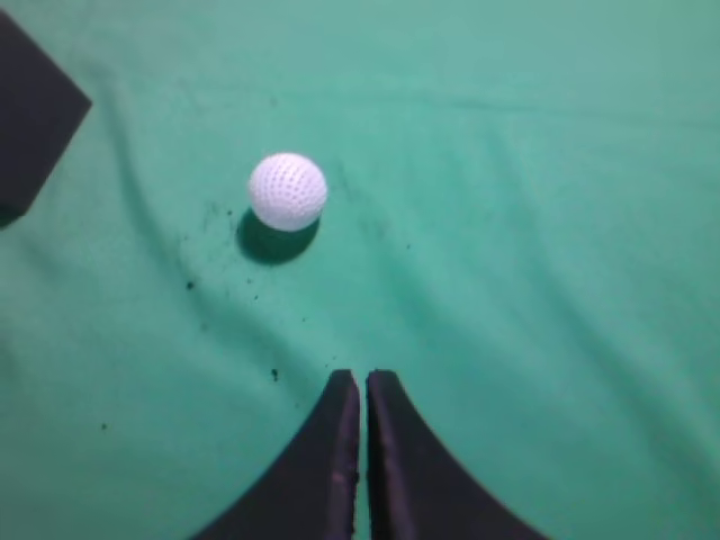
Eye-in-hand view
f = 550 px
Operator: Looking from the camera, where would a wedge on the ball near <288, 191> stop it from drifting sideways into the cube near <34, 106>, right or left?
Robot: Left.
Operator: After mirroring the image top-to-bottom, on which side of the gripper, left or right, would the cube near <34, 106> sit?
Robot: Left.
